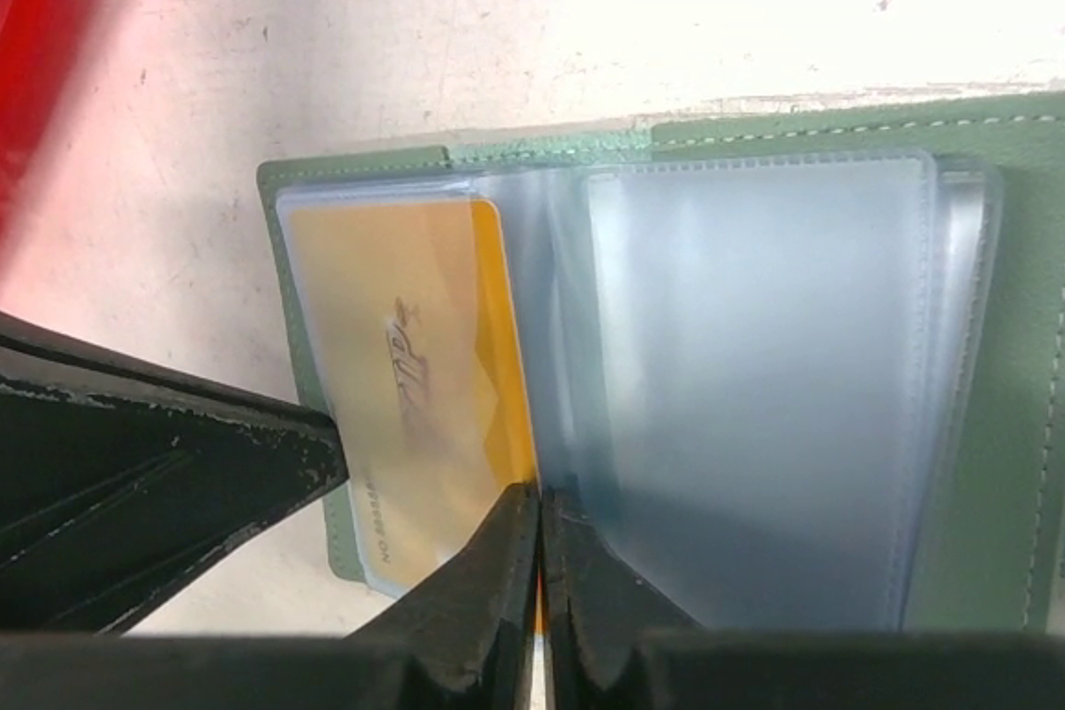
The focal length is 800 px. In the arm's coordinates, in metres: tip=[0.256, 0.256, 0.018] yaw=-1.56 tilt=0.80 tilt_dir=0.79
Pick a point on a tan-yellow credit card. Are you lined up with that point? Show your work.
Tan-yellow credit card: pixel (400, 262)
Spot straight below the gripper: (575, 480)
Gap right in the image ≈ -0.032 m
Gap up in the image ≈ 0.041 m
Image right, in the arm's axes = (cos(yaw), sin(yaw)) = (cos(-1.56), sin(-1.56)) = (0.011, -1.000)
Image up, in the arm's axes = (-sin(yaw), cos(yaw)) = (1.000, 0.011)
Move = gap right × image right + gap up × image up = -0.032 × (0.011, -1.000) + 0.041 × (1.000, 0.011) = (0.041, 0.032) m
New position = tip + move = (0.256, 0.256) + (0.041, 0.032) = (0.297, 0.288) m
Length of the move = √(0.041² + 0.032²) = 0.052 m
Lined up (within 0.02 m)? 0.052 ≥ 0.02, so no
